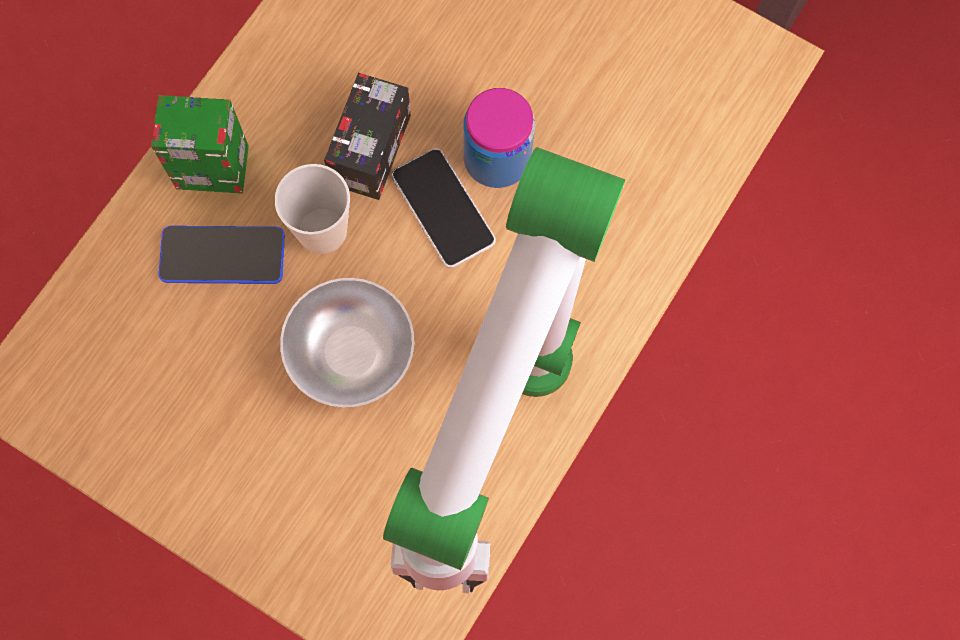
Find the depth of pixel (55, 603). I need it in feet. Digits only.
7.7

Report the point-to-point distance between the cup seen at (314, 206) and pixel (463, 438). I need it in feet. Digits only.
2.1

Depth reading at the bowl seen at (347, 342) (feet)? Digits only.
5.0

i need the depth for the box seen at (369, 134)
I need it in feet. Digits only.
5.0

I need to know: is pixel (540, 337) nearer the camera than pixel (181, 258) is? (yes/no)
yes

